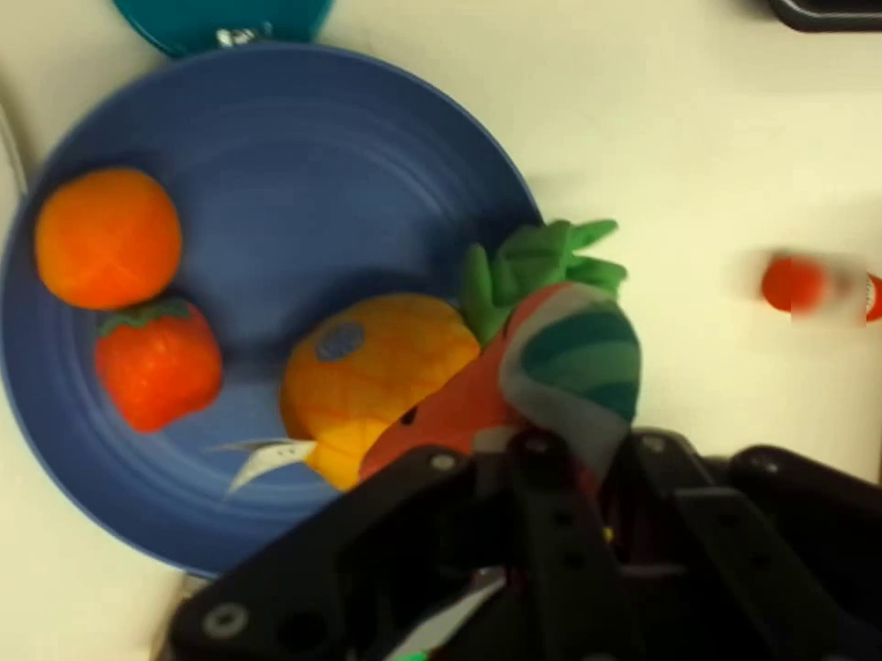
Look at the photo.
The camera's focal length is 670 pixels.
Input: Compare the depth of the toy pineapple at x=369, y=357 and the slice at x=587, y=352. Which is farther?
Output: The toy pineapple.
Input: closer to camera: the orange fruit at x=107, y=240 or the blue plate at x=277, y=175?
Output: The orange fruit.
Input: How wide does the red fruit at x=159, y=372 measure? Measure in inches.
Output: Approximately 1.9in.
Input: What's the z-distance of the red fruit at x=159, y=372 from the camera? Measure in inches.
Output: Approximately 11.1in.
